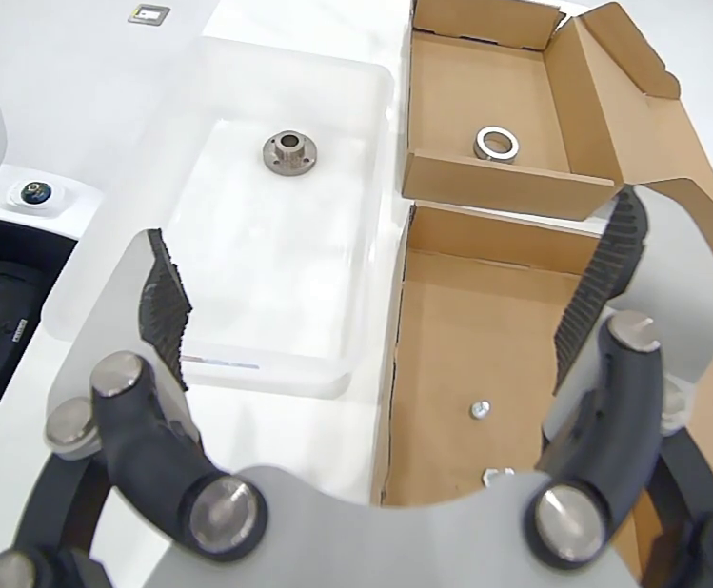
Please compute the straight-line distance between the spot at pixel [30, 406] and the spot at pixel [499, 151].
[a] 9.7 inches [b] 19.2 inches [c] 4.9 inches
b
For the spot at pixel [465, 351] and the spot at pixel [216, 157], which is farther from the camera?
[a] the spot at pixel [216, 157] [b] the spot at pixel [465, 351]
a
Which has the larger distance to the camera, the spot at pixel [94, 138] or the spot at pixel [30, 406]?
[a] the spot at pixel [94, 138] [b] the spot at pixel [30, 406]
a
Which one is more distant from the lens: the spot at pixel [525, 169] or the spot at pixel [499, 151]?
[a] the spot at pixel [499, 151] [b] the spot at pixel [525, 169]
a
